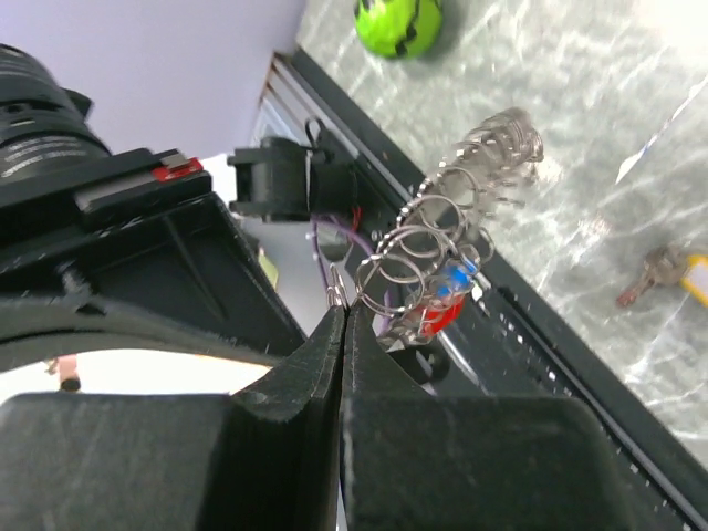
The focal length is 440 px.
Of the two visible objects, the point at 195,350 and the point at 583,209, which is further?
the point at 583,209

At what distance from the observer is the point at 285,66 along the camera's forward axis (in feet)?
2.190

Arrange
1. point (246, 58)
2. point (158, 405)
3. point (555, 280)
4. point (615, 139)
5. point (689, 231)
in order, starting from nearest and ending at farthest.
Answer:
point (158, 405), point (689, 231), point (615, 139), point (555, 280), point (246, 58)

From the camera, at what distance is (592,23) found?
31.3 cm

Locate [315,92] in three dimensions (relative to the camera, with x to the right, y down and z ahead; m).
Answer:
(-0.065, -0.239, 0.606)

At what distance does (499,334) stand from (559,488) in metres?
0.376

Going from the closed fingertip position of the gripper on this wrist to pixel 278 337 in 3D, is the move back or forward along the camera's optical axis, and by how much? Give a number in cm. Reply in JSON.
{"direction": "forward", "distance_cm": 2.4}

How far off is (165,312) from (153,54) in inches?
22.24

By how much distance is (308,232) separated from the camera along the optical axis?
629 millimetres

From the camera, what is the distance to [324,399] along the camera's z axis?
0.255 ft

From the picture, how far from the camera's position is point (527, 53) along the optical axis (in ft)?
1.159

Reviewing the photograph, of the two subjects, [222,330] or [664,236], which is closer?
[222,330]

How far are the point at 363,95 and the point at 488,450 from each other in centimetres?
53.8

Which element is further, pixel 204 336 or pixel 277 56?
pixel 277 56

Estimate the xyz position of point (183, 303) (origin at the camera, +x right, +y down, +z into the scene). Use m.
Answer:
(-0.070, 0.016, 0.169)

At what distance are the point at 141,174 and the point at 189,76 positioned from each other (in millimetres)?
556

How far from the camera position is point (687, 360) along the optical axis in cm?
27.7

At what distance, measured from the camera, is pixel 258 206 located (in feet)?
1.427

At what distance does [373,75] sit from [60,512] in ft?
1.753

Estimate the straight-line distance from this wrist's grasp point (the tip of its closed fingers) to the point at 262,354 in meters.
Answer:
0.042

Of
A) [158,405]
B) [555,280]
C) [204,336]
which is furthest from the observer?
[555,280]

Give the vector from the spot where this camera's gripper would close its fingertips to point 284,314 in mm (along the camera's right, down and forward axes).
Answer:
(-27, 3, 30)

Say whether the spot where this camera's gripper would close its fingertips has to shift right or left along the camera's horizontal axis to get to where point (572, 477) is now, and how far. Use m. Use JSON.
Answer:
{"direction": "right", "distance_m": 0.020}

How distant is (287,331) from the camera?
0.176m

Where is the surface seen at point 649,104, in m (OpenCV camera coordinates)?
(0.192, -0.106, 0.287)

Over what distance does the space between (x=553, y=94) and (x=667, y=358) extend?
0.209m

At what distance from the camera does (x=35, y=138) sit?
0.174 metres
